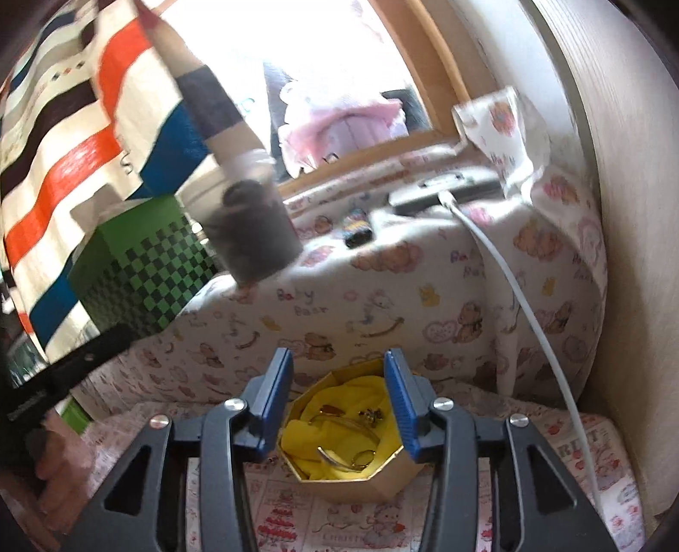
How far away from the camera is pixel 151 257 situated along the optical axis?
233 mm

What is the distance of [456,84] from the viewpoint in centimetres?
21.8

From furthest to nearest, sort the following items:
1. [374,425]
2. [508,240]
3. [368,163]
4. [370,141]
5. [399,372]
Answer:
[370,141] → [368,163] → [374,425] → [508,240] → [399,372]

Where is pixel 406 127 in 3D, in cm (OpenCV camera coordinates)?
(10.3, -23.1, 35.1)

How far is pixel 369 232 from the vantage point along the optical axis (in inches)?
7.64

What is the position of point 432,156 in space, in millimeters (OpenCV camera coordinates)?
(97, -126, 243)

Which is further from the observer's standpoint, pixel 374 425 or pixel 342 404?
pixel 342 404

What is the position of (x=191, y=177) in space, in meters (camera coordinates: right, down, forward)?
(-0.166, -0.113, 0.247)

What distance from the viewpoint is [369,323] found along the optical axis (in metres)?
0.20

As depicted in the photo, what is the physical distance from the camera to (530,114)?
5.18 inches

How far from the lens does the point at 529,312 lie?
0.10 m

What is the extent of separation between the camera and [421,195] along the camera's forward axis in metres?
0.20

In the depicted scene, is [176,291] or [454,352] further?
[176,291]

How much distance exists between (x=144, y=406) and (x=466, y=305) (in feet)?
1.81

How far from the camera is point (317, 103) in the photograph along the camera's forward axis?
308 millimetres

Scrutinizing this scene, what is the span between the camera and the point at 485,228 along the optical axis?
148 mm

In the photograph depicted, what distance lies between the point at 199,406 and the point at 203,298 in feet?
0.62

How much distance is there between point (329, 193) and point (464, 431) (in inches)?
10.11

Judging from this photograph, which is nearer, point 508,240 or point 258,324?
point 508,240

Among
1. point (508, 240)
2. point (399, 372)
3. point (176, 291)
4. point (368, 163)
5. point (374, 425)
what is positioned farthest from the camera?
point (368, 163)

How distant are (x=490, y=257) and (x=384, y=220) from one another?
0.286ft

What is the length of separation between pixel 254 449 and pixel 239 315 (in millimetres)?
175

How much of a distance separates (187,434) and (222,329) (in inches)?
7.38
